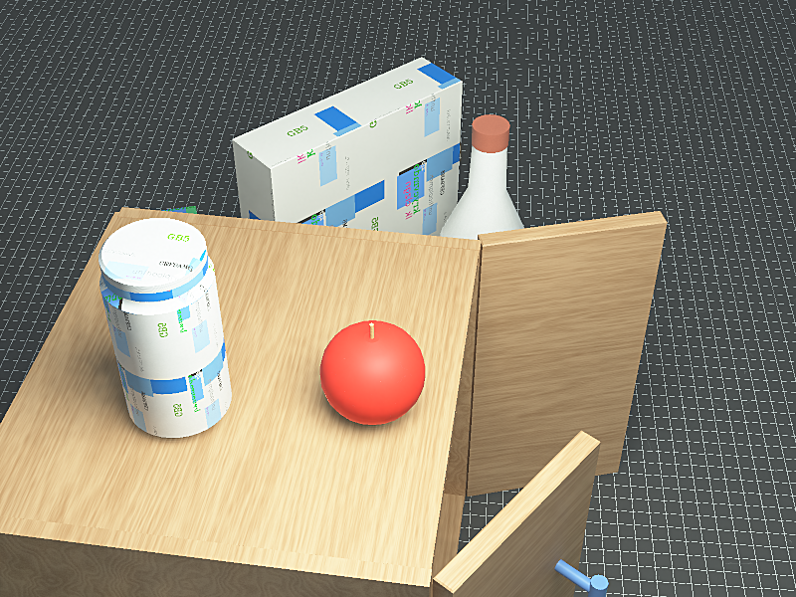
Prompt: Distance of the jar seen at [165, 326] relative to pixel [392, 410] (cm)?
Response: 14.0

Prompt: Which one is closer to the lens, the jar seen at [165, 326] or pixel [210, 212], in this image?
Response: jar seen at [165, 326]

Prompt: Say the depth of pixel [171, 551]. Report lengths in cm.
Response: 62.8

Prompt: Please report the distance between the lens and pixel [645, 366]. Report lengths in cm.
Response: 114.1

Prompt: What is the depth value of pixel [392, 410] (cm)?
Response: 67.0

Prompt: How far is pixel [448, 102] from where the picture was taken (cm)?
Response: 100.7

Prompt: What's the distance to pixel [417, 460] from the camera position (cm)?
Response: 67.7

Prompt: What's the distance to pixel [472, 452] from the camera position (cm)?
Response: 97.7

